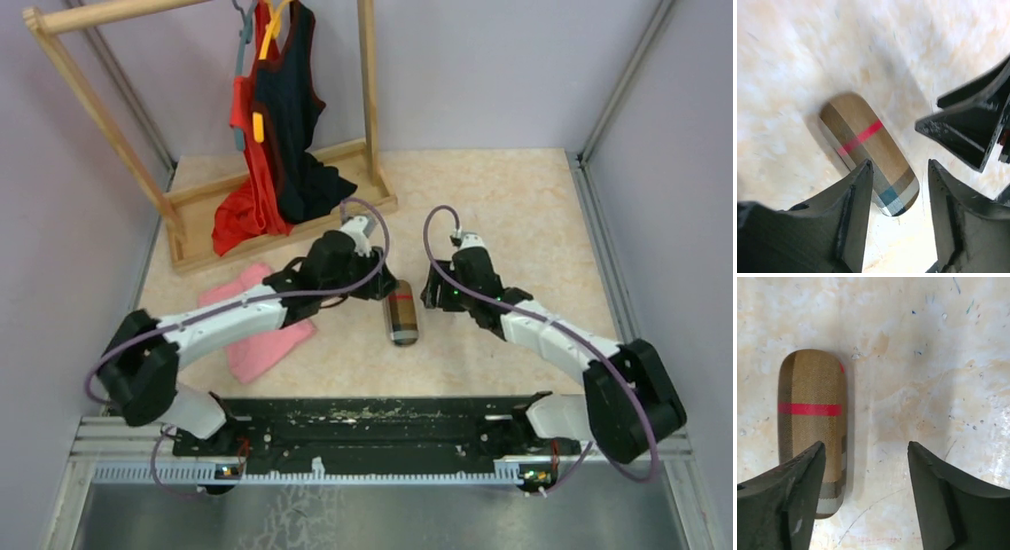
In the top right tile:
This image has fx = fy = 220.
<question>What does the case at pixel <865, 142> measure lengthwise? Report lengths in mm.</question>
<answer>I'd put the case at pixel <865, 142> at 152 millimetres.</answer>
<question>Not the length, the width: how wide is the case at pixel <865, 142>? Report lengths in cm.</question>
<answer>5.9 centimetres or so.</answer>
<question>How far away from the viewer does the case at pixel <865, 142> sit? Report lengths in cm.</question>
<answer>Its depth is about 23.3 centimetres.</answer>
